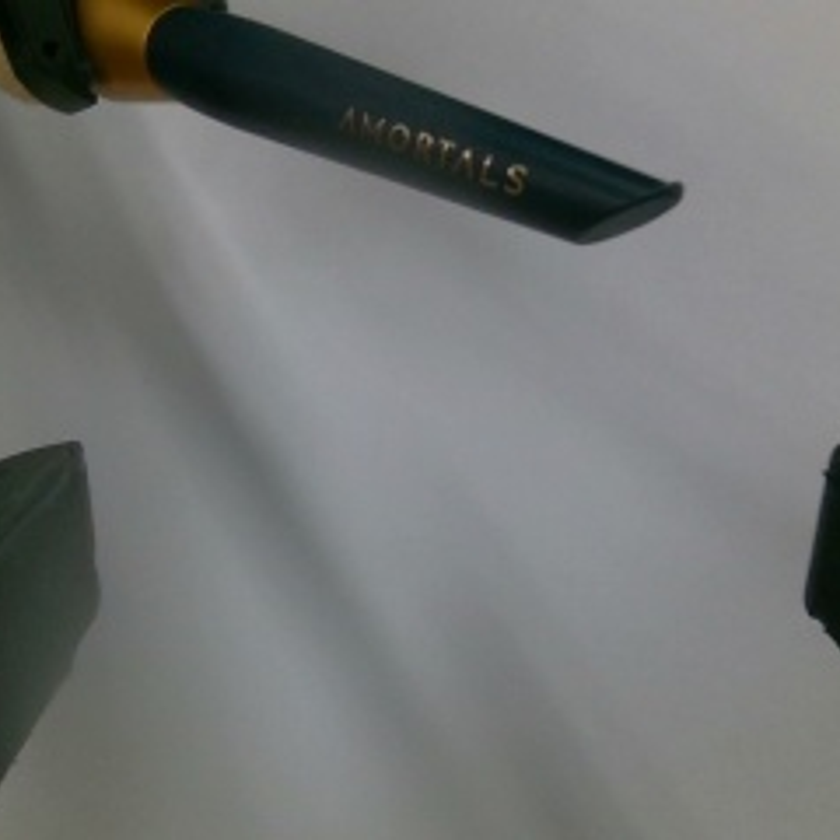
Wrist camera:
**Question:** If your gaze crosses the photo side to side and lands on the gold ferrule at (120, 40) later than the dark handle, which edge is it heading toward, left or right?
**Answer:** left

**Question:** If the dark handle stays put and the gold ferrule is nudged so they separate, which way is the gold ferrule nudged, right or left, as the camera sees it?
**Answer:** left

